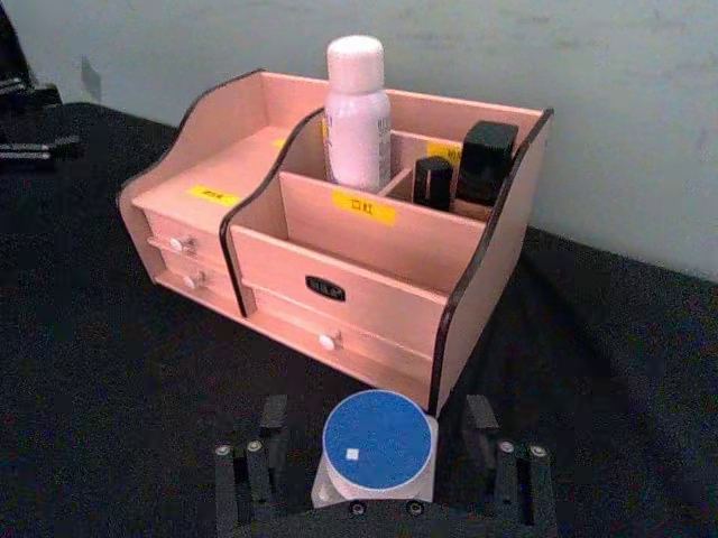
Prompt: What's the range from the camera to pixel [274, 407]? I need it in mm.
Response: 151 millimeters

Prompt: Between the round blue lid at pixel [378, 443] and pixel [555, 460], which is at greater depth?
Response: pixel [555, 460]

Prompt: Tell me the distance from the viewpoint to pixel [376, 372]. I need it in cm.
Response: 30.6 centimeters

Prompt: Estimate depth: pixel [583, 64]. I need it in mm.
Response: 348 millimeters

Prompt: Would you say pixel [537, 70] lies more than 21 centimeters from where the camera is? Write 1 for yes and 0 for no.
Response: 1

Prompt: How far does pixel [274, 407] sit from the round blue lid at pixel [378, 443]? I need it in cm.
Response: 7.0 centimeters

